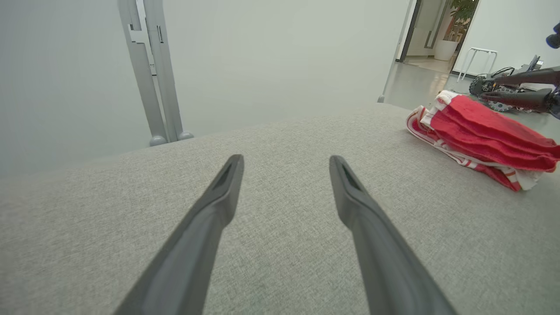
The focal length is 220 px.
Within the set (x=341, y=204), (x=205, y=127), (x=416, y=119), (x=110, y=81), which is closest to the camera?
(x=341, y=204)

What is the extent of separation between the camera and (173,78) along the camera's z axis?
0.519m

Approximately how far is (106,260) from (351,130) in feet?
1.134

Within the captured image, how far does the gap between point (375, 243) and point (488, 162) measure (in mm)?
318

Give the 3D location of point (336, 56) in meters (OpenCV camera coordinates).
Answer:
(0.208, -0.345, 0.781)

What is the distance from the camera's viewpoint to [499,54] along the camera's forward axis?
259.4cm

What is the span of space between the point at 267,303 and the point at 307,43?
717 mm

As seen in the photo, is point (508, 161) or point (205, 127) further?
point (205, 127)

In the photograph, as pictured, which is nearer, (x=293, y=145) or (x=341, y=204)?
(x=341, y=204)

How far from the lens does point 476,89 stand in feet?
7.006

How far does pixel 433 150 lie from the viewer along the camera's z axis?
1.053 feet

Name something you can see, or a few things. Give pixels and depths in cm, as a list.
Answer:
- garment (481,131): 26.9 cm

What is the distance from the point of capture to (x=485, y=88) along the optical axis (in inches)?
80.19

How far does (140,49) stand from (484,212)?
0.646 m

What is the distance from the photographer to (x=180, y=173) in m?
0.233

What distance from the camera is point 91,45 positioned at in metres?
0.411

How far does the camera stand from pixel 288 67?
68.9 cm

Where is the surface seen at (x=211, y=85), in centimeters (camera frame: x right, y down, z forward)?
(-18.5, -17.6, 57.6)
